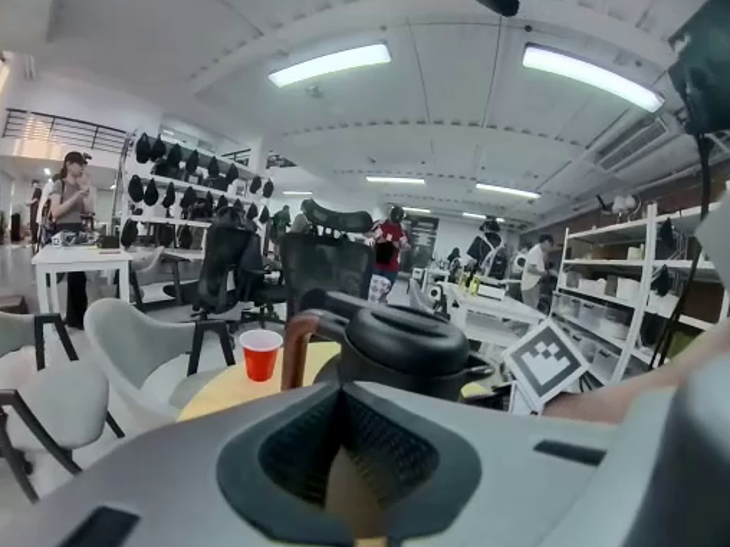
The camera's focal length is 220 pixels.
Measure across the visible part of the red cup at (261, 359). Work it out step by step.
Actual span ≈ 9.7 cm
Edges: (261, 329), (261, 381)
Span in pixels = 381 - 329 = 52 px
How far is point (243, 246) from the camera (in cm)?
178.2
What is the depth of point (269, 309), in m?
2.152
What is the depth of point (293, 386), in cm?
22.0
